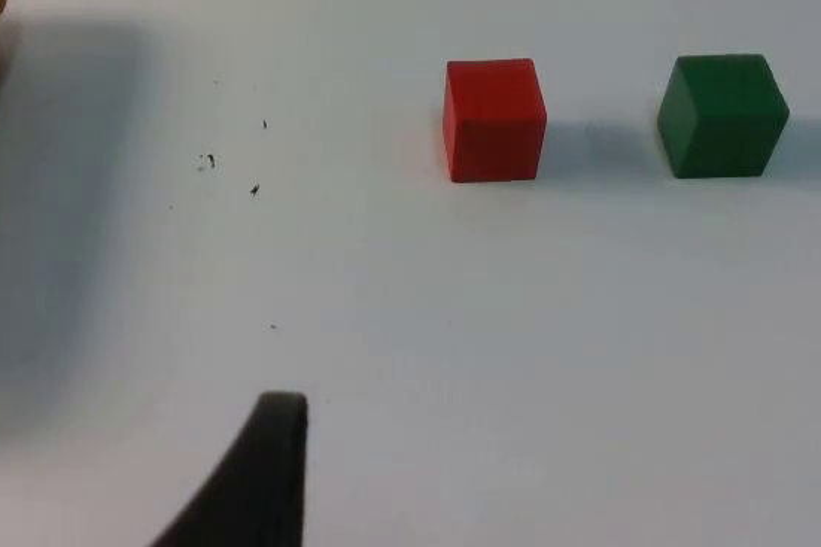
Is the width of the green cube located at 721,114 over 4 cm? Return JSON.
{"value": true}
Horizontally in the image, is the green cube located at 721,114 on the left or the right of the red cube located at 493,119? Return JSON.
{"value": "right"}
